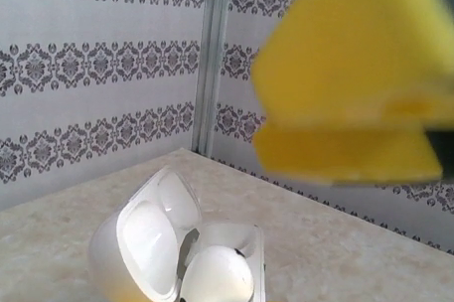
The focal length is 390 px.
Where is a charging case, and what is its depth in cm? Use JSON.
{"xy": [135, 244], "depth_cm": 7.9}
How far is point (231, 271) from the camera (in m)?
0.078
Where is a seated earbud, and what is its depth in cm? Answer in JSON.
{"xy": [217, 284], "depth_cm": 7.8}
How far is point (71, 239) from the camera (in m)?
0.545
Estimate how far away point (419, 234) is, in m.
0.711
